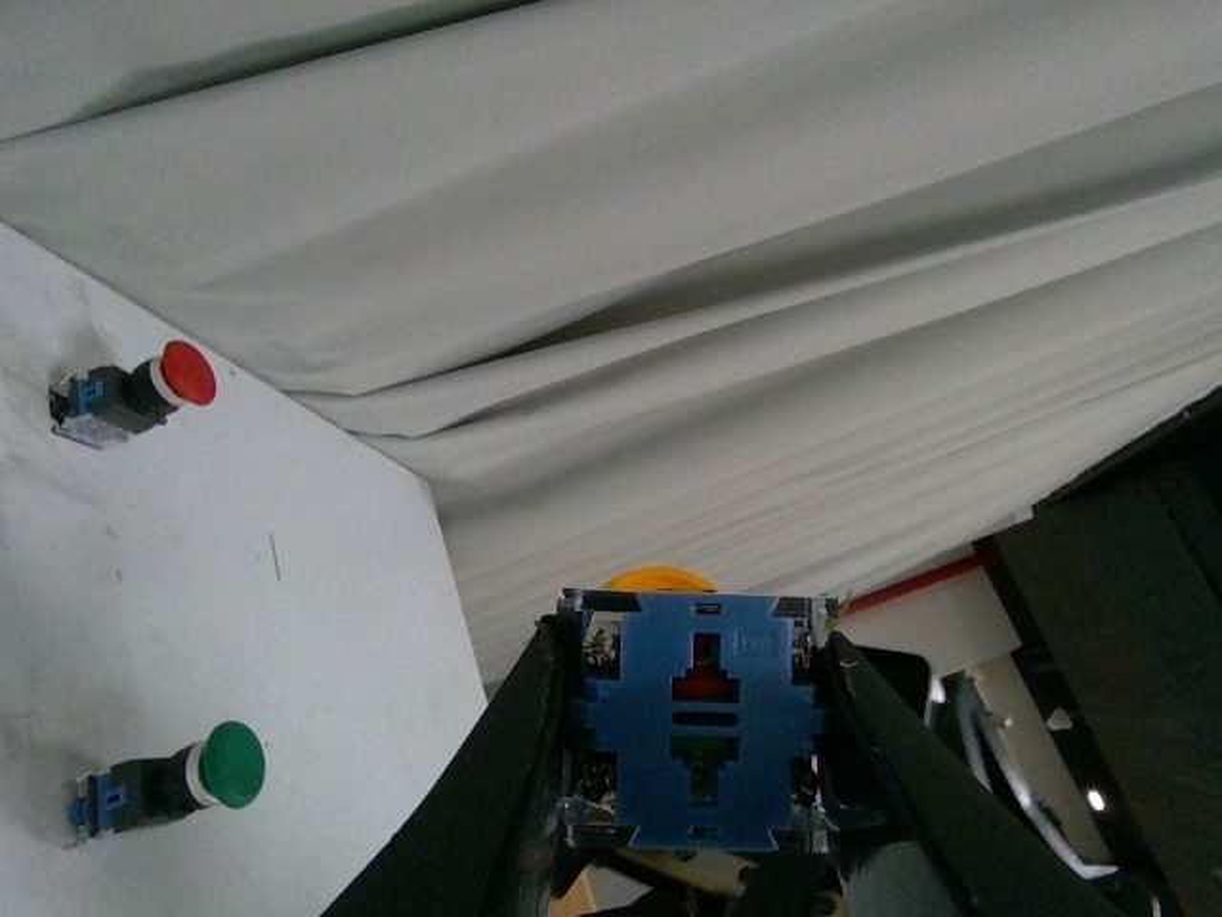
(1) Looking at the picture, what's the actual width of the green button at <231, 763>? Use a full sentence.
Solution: The physical width of the green button at <231, 763> comes out to 0.030 metres.
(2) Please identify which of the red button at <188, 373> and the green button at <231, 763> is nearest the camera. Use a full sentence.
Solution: Of the red button at <188, 373> and the green button at <231, 763>, nearest the camera position is the green button.
